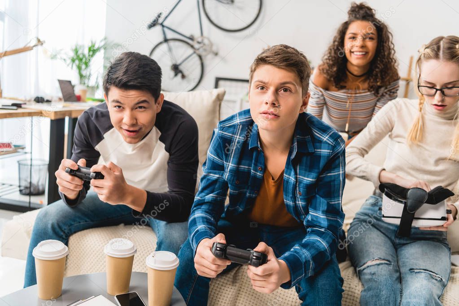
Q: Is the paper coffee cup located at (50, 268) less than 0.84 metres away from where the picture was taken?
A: No
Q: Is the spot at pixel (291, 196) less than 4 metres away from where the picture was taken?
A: Yes
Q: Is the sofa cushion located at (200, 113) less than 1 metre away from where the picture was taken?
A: No
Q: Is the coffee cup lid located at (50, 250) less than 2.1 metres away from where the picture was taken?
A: Yes
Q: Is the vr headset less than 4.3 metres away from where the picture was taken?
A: Yes
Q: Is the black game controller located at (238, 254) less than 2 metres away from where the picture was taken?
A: Yes
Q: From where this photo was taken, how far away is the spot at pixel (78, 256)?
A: About 2.00 metres
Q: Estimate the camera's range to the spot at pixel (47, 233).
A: About 1.96 metres
